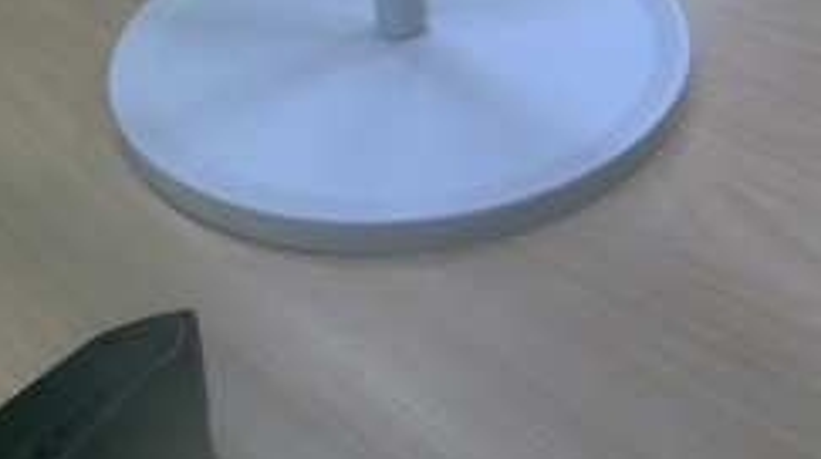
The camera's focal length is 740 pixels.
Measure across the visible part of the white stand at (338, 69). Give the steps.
Actual span ≈ 19.8 cm
Endpoints: (113, 69), (687, 69)
Apparent span = 687 - 113 = 574 px
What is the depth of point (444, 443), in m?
0.169
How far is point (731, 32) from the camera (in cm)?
28.2
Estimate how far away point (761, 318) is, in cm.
19.1
